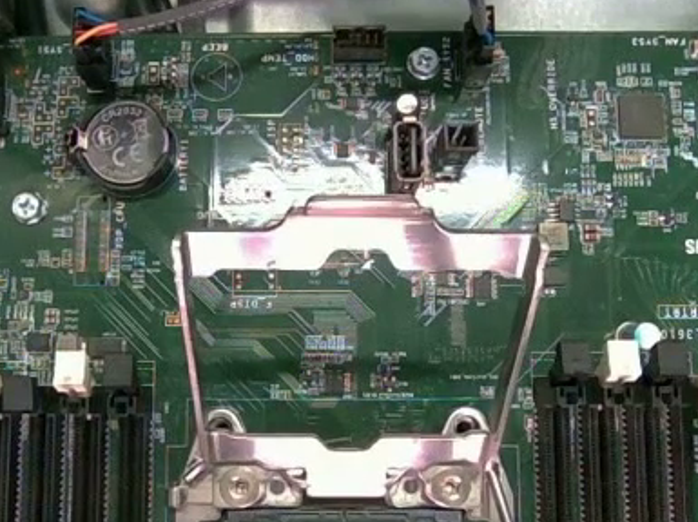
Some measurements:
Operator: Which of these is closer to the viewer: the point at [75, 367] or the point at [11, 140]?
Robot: the point at [75, 367]
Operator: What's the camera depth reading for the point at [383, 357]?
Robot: 6 inches
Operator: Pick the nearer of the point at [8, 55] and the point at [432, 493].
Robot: the point at [432, 493]
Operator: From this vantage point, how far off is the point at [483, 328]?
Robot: 7 inches
